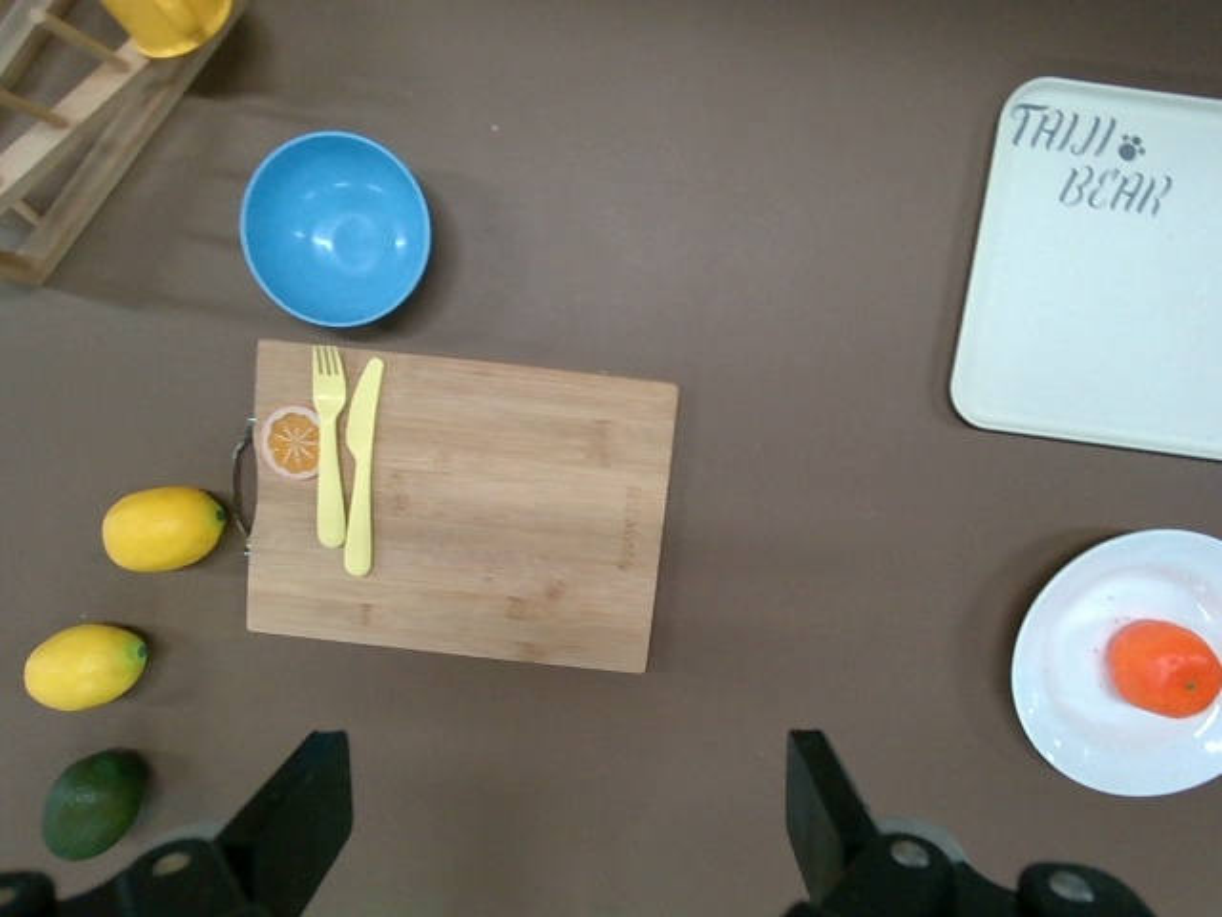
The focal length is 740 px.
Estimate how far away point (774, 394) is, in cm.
58.7
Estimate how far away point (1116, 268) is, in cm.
57.2
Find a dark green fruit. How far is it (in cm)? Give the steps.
Location: (96, 801)
Edges: (64, 772), (125, 833)
Span in the image = sqrt((125 - 64)^2 + (833 - 772)^2) = 86 px
True span: about 6.8 cm
Depth = focal length * true span / span in the image = 740 * 6.8 / 86 = 58.5 cm
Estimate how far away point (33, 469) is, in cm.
59.5
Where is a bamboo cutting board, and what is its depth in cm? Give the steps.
Location: (520, 476)
Edges: (259, 485), (661, 529)
Span in the image = sqrt((661 - 259)^2 + (529 - 485)^2) = 404 px
True span: about 32.1 cm
Depth = focal length * true span / span in the image = 740 * 32.1 / 404 = 58.8 cm
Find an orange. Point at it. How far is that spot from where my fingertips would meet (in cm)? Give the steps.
Where the fingertips would meet: pixel (570, 746), depth: about 16.4 cm
Orange: pixel (1165, 669), depth: about 55.2 cm
Ahead = object depth - fingertip depth = 55.2 - 16.4 = 38.8 cm
Right of the fingertips: about 42.3 cm
Down from the fingertips: about 9.0 cm
Straight-line distance = sqrt(ahead^2 + right^2 + down^2) = sqrt(38.8^2 + 42.3^2 + 9.0^2) = 58.1 cm
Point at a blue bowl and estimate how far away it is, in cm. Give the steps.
Location: (337, 237)
Edges: (336, 132), (336, 325)
Span in the image = 325 - 132 = 193 px
True span: about 13.4 cm
Depth = focal length * true span / span in the image = 740 * 13.4 / 193 = 51.4 cm
